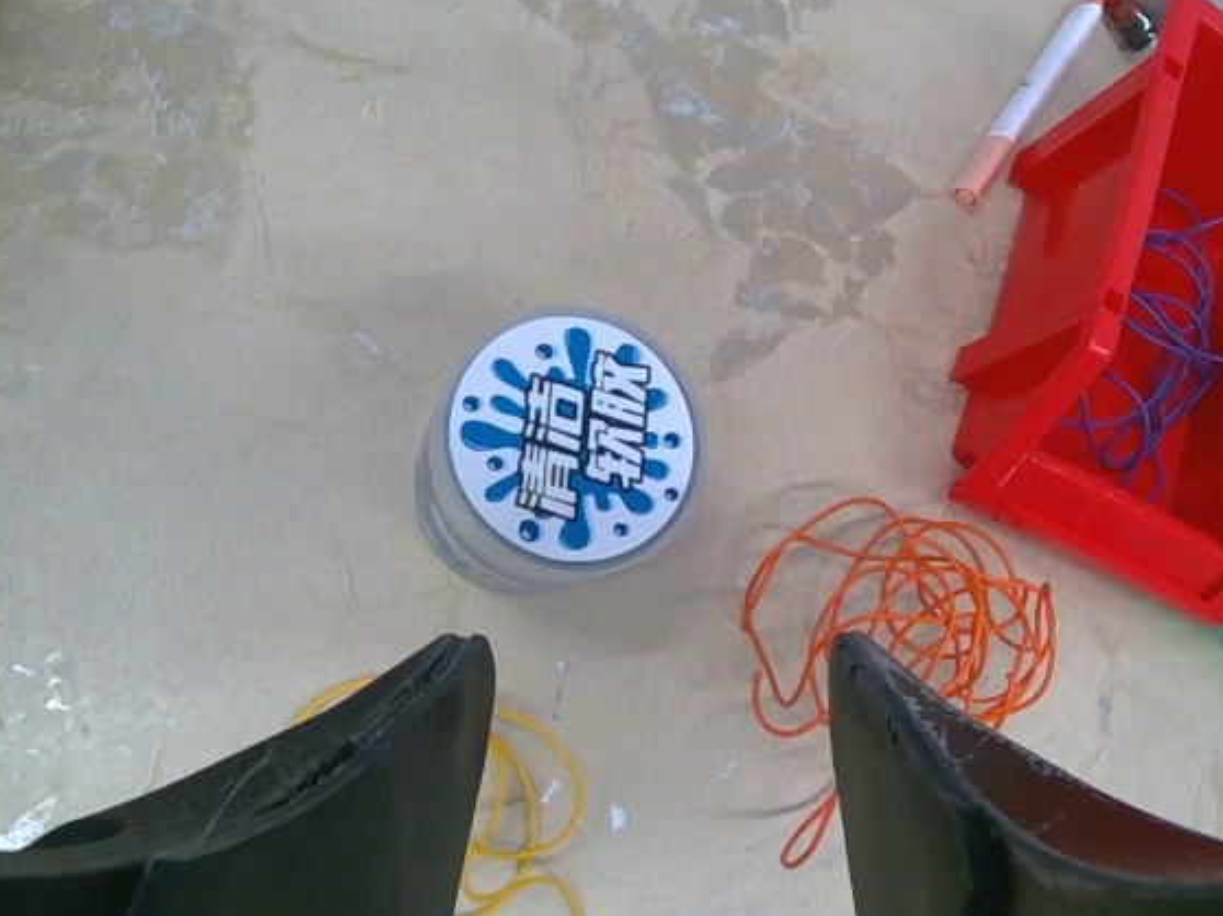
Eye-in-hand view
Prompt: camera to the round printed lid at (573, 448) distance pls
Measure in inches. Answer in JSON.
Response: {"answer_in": 8.6}

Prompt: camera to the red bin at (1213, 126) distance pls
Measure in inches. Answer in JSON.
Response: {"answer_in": 13.5}

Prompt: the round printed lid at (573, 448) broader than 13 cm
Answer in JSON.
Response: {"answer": false}

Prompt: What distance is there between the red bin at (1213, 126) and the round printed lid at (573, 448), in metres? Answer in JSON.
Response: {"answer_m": 0.278}

